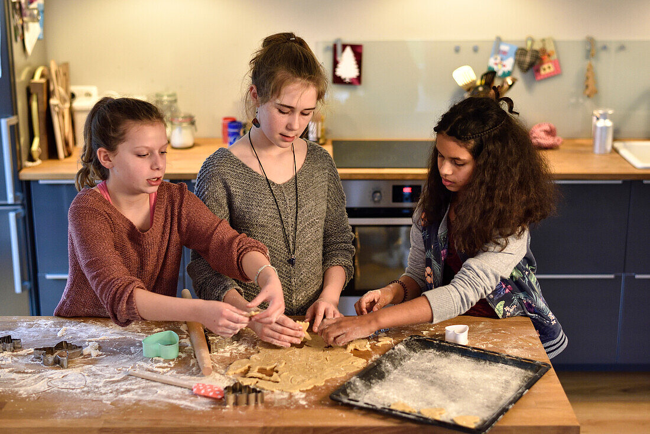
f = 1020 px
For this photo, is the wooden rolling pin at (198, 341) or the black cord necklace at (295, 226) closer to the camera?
The wooden rolling pin.
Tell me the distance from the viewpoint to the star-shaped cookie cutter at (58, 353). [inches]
76.5 inches.
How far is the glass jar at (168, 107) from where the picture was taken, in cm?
366.0 centimetres.
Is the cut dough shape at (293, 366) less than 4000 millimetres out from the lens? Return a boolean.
True
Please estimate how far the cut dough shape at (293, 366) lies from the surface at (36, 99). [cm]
177.4 centimetres.
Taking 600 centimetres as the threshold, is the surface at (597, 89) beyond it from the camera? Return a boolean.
False
